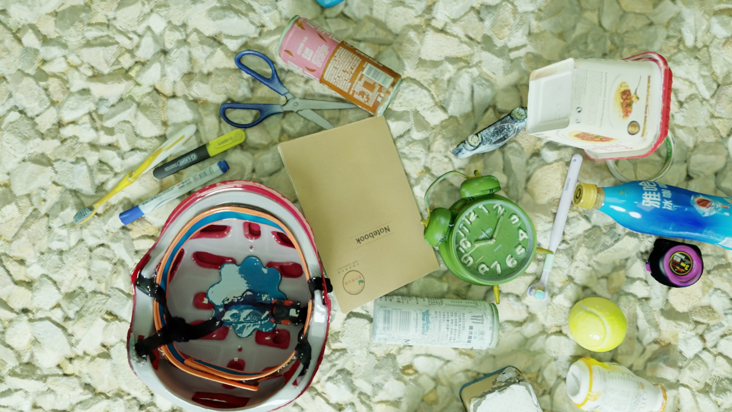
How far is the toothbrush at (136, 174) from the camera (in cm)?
64.4
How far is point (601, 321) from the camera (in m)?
0.60
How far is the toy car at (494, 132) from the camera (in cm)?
63.8
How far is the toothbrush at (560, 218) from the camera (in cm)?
65.7
